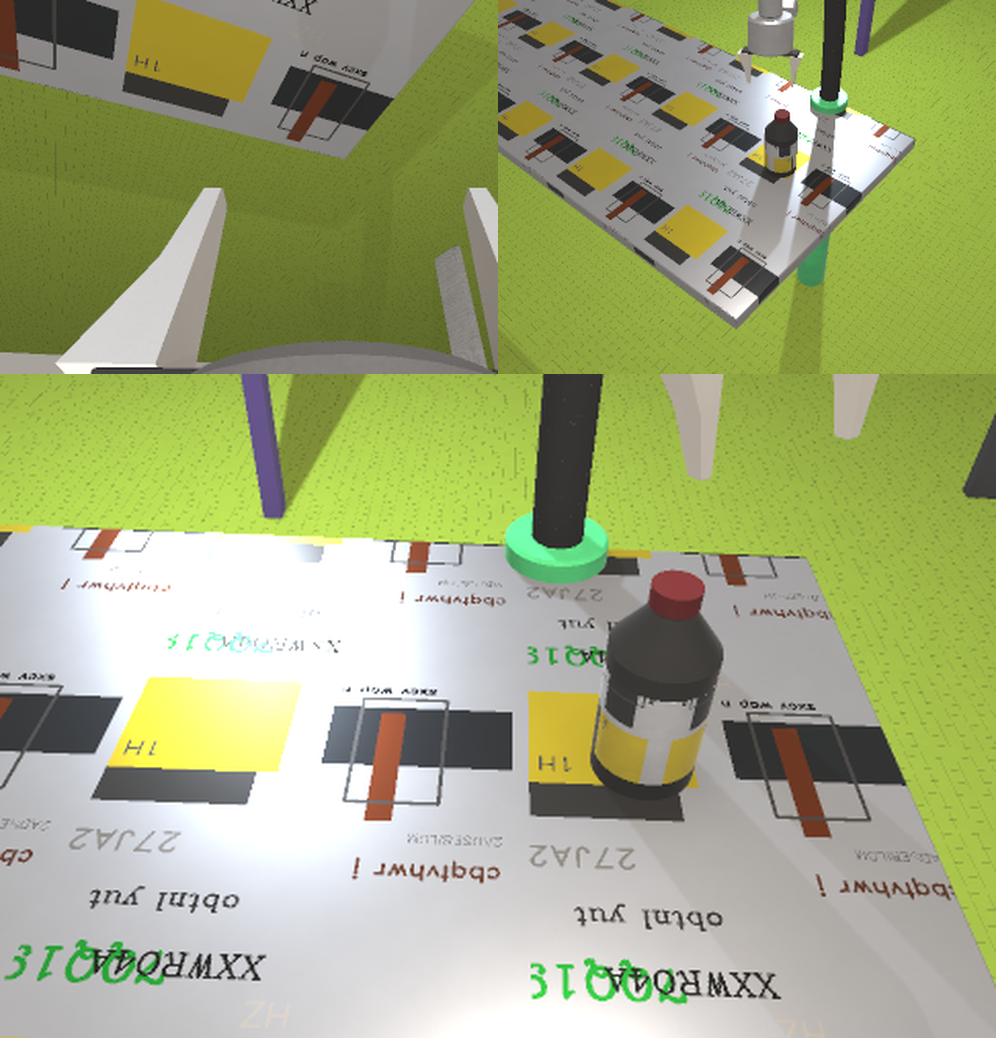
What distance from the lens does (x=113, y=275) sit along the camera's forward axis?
107.22 inches

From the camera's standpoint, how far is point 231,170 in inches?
70.78

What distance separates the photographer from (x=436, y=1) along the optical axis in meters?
0.343

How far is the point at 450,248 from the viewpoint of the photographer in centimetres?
228.5

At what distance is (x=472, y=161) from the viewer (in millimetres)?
1647

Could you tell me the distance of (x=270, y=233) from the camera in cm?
223.2

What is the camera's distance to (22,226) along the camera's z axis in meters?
2.272
